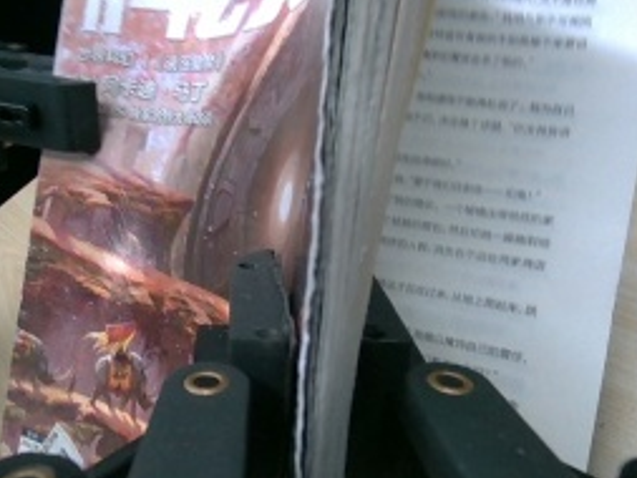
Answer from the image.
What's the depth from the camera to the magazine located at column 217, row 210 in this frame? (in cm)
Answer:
15.8 centimetres or so.
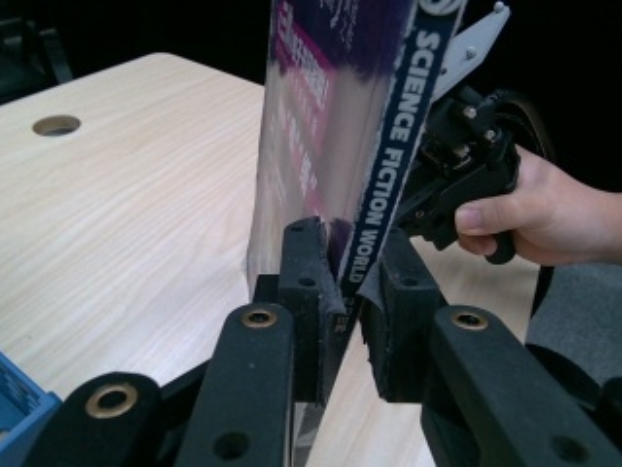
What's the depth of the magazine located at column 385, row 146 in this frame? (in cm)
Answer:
6.8 centimetres or so.
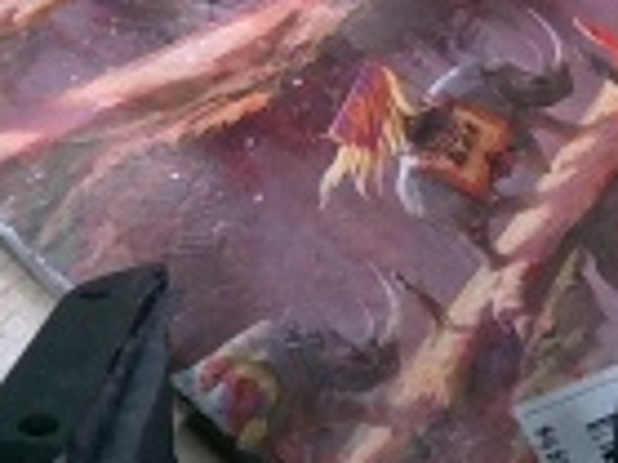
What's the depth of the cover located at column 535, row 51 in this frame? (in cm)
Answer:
13.9 centimetres or so.
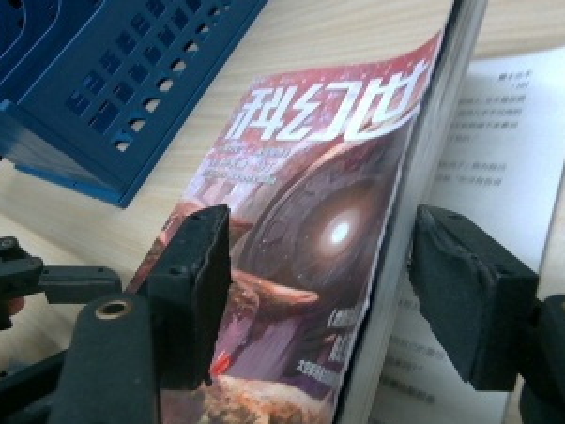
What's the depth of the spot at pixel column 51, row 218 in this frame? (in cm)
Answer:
33.4 centimetres or so.
